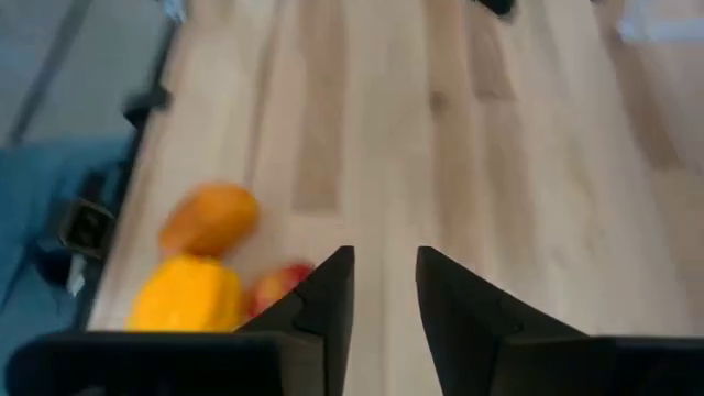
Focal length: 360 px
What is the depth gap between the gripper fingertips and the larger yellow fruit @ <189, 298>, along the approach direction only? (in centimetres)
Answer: 11.8 centimetres
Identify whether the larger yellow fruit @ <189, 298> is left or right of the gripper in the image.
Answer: left
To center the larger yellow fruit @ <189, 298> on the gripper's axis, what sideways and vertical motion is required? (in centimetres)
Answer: 12.7 centimetres to the left, 9.9 centimetres down
